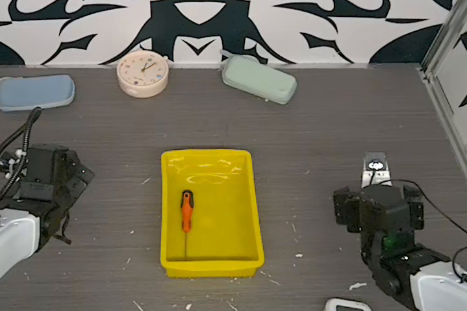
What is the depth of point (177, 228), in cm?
95.7
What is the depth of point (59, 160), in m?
0.745
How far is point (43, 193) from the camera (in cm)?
72.4
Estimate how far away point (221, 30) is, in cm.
119.1
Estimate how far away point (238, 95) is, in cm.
118.1
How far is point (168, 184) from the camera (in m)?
0.943
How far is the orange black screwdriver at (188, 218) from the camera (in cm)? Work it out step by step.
Endpoints: (188, 189), (188, 247)
Physical size ≈ 11.1 cm
Apparent size = 247 − 189 = 58 px
Focal length ≈ 490 px
Distance = focal length × physical size / apparent size = 490 × 11.1 / 58 = 93.8 cm
